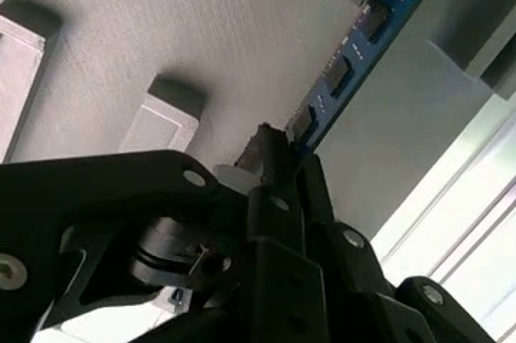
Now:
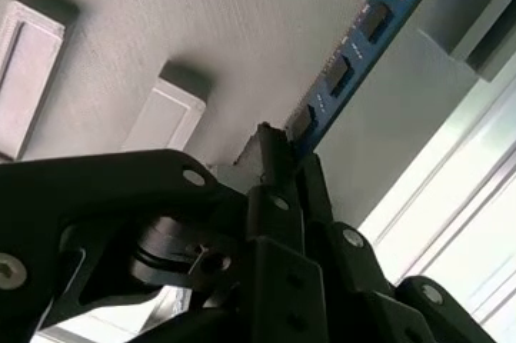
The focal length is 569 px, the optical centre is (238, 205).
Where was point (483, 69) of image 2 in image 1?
[500, 86]
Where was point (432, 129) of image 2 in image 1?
[442, 146]
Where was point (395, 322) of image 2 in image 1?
on the gripper
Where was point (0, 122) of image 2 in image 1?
out of view
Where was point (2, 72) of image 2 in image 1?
out of view
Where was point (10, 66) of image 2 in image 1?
out of view
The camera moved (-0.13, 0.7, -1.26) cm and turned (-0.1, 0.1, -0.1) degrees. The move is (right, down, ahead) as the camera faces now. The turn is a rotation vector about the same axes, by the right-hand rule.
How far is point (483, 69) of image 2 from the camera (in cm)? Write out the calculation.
Match in image 1: (500, 86)
Lens distortion: small
Without the rotation = (500, 86) rotated by (0.1, -0.1, 0.1) degrees = (499, 86)
Shift in y = 86 - 69 = 17 px
Pixels from centre = 86 - 205 = -119 px
Depth = (focal length × move down - pixels from centre × move ahead) / shift = (569 × 0.7 - (-119) × (-1.26)) / 17 = (398.3 - 149.94) / 17 = 248.36 / 17 = 14.6 cm
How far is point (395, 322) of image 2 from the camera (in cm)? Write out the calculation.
Match in image 1: it moves with the camera, so can't triangulate
Depth ≈ 9.6 cm
